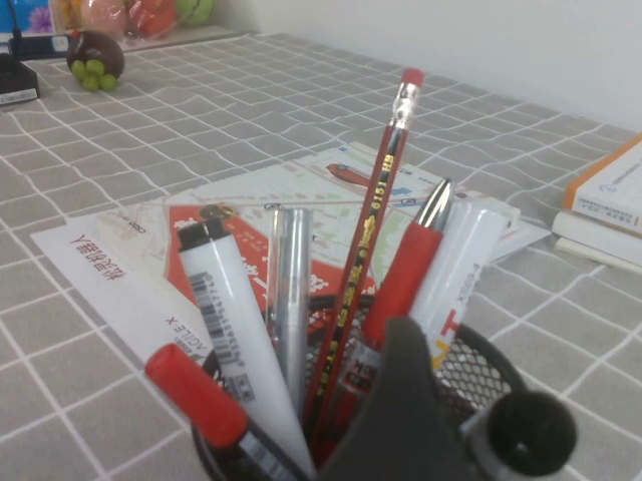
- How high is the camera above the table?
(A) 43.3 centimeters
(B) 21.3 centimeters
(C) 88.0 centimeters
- (B)
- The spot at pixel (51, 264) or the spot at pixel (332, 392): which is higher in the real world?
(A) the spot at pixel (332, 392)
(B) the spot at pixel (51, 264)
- (A)
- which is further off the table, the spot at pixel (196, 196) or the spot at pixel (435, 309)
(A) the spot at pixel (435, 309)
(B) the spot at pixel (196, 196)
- (A)
